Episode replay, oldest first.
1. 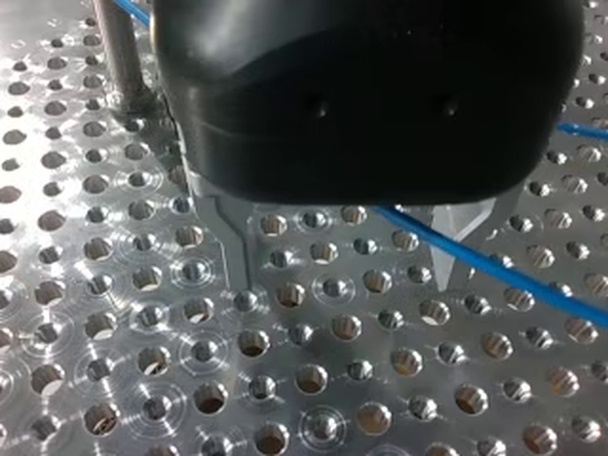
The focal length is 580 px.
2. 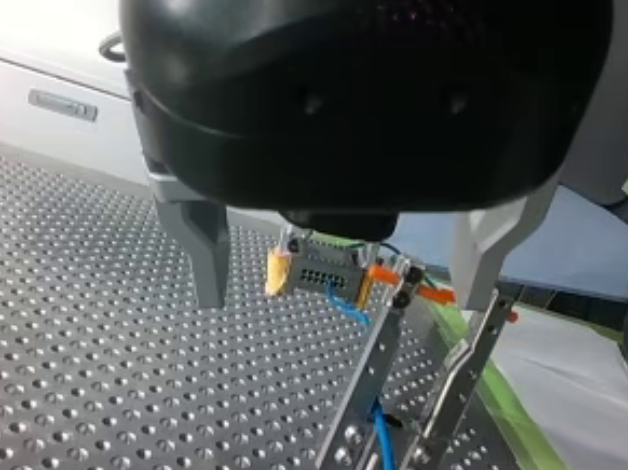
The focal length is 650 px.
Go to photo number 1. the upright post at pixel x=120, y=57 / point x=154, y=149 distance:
3.4 cm
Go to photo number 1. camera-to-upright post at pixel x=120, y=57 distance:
20.9 cm
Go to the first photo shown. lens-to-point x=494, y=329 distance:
17.5 cm
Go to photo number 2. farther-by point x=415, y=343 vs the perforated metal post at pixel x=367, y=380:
41.6 cm
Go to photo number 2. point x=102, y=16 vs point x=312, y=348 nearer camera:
Point x=312, y=348
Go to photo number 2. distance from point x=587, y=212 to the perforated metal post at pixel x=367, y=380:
118.0 cm
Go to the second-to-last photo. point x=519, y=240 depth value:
19.8 cm
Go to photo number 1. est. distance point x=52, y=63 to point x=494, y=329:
20.2 cm
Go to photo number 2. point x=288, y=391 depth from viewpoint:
42.3 cm
